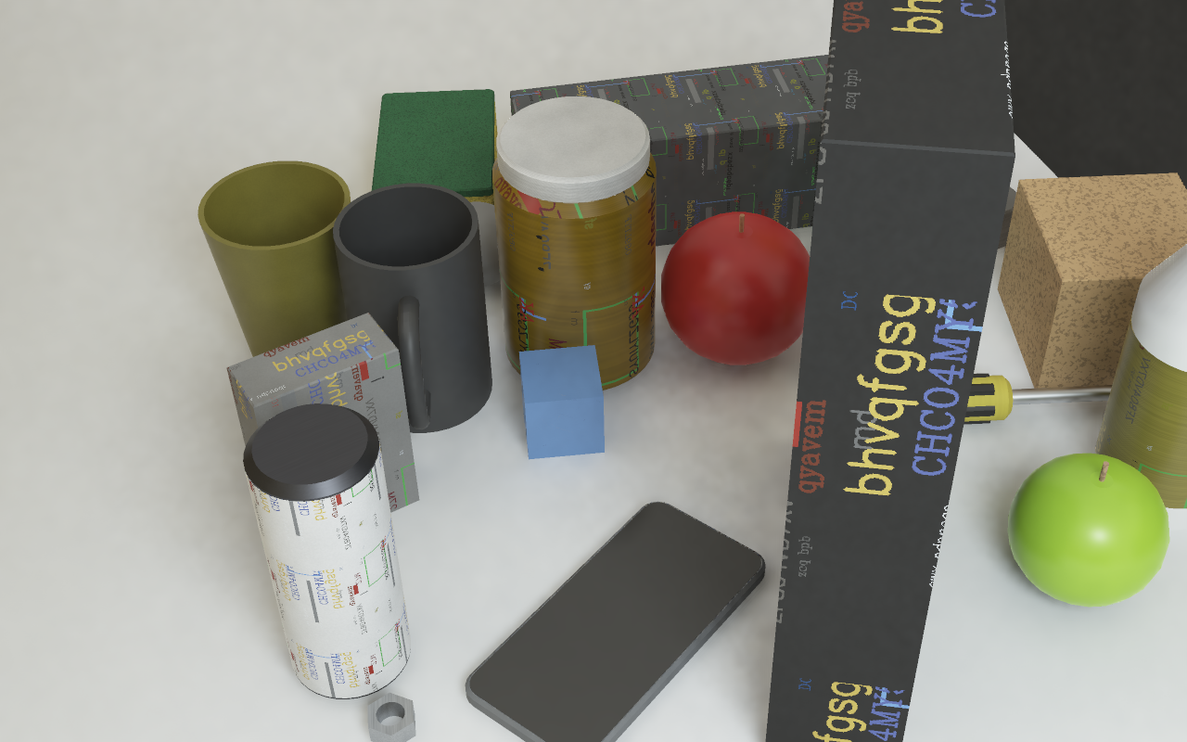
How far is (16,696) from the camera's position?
68.5 centimetres

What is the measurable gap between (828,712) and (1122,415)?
0.21 metres

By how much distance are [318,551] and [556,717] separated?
0.13 m

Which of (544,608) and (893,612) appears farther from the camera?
(544,608)

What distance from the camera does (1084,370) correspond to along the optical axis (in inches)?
31.66

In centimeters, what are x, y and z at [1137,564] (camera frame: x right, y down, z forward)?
(23.4, 8.3, 67.1)

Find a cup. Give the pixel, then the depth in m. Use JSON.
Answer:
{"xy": [279, 275], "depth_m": 0.776}

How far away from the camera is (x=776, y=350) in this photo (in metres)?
0.81

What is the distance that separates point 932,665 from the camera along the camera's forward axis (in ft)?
2.25

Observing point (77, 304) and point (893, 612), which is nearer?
point (893, 612)

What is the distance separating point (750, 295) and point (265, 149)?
0.38 meters

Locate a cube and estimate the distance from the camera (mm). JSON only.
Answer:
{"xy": [562, 402], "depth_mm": 763}

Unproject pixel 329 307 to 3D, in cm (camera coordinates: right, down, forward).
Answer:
(-13.7, -3.3, 80.8)

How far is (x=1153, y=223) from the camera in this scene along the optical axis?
795 millimetres

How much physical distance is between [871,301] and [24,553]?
45.8cm

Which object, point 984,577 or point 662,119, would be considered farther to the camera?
point 662,119

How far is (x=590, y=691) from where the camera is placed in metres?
0.67

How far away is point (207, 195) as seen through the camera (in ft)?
2.61

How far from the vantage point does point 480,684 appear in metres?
0.67
